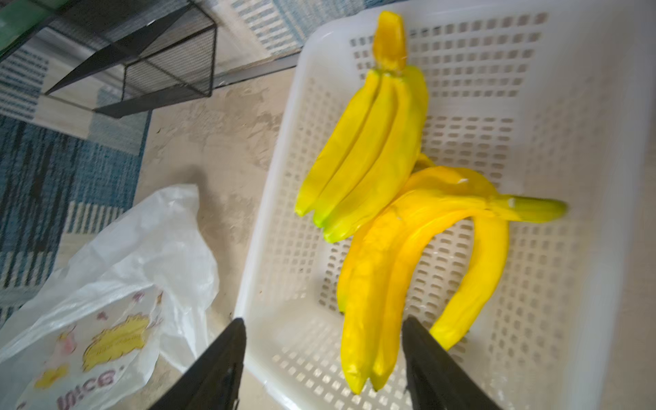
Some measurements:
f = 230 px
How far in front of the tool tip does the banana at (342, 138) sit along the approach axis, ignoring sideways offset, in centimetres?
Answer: 20.9 cm
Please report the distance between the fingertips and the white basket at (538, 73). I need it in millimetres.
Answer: 286 mm
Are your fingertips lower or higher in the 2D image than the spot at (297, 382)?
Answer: Higher
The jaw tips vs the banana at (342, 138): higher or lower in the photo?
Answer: Lower
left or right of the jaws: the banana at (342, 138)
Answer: Right
